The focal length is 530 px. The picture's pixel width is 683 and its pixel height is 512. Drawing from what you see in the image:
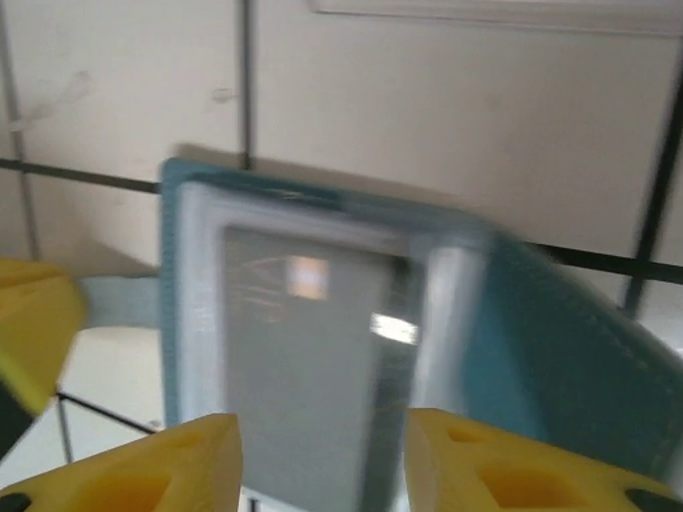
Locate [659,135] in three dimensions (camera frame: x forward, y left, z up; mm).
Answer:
(108, -63, 24)

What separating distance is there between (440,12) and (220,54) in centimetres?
6.0

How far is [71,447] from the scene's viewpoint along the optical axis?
233mm

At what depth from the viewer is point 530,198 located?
0.12m

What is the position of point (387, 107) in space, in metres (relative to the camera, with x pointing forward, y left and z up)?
(0.127, -0.011, 0.036)

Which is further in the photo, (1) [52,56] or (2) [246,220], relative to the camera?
(1) [52,56]

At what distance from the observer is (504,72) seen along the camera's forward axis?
11.5 centimetres

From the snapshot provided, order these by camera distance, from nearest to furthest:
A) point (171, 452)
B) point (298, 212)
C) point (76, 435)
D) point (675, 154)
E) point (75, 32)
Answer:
point (171, 452) < point (675, 154) < point (298, 212) < point (75, 32) < point (76, 435)

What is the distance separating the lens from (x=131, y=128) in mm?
161

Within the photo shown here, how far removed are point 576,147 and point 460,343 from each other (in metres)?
0.05

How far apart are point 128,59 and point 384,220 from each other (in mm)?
93

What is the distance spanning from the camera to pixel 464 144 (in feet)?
0.40

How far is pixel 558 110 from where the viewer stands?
0.11 meters

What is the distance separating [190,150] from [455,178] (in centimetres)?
7.9

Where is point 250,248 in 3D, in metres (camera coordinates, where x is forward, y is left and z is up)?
(0.138, 0.024, 0.002)

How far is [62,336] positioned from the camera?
161 mm

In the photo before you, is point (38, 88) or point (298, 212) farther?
point (38, 88)

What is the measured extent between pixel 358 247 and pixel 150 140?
3.06 inches

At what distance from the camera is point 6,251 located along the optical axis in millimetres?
207

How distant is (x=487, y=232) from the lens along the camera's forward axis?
12.6cm

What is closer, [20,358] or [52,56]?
[20,358]

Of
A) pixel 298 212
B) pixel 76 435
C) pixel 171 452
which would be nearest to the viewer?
pixel 171 452

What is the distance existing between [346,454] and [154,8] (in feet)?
0.45
